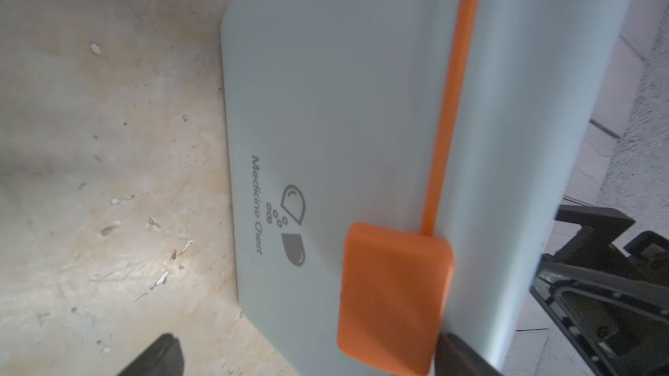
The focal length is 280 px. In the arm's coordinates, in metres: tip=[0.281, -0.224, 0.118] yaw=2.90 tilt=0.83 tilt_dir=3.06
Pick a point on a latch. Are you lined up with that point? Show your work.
Latch: pixel (393, 301)
Where the gripper would land if lowered straight down: (166, 232)
Gap right in the image ≈ 0.017 m
Gap up in the image ≈ 0.019 m (measured in the arm's xy plane; from this camera angle, the point appears below the landing spot)
Image right, in the arm's axes = (cos(yaw), sin(yaw)) = (cos(2.90), sin(2.90)) = (-0.971, 0.239)
Image up, in the arm's axes = (-sin(yaw), cos(yaw)) = (-0.239, -0.971)
Move = gap right × image right + gap up × image up = 0.017 × (-0.971, 0.239) + 0.019 × (-0.239, -0.971) = (-0.021, -0.014) m
Goal = tip + move = (0.281, -0.224) + (-0.021, -0.014) = (0.260, -0.238) m
Length of the move = √((-0.021)² + (-0.014)²) = 0.025 m
Lined up (within 0.02 m)? 0.025 ≥ 0.02, so no
